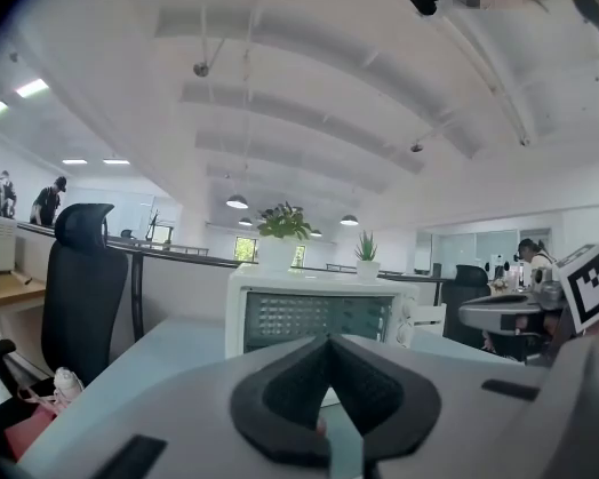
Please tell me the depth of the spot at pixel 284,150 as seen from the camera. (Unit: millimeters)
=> About 3788 mm.
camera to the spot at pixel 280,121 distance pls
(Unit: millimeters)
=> About 3067 mm.
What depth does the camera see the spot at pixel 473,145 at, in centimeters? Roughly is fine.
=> About 212 cm.
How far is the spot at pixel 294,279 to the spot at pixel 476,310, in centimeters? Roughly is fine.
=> About 26 cm.
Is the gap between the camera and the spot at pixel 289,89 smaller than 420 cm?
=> Yes.
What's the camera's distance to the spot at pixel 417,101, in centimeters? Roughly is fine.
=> About 188 cm.
